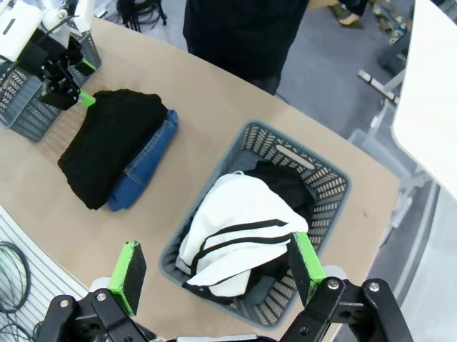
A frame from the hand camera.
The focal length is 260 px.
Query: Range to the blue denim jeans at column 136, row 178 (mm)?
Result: 477
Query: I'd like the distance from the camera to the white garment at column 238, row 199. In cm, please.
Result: 39.8
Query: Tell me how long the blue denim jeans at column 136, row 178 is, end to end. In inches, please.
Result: 9.3
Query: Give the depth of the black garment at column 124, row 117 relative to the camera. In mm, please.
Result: 443
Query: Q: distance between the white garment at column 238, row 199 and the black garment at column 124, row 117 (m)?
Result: 0.256
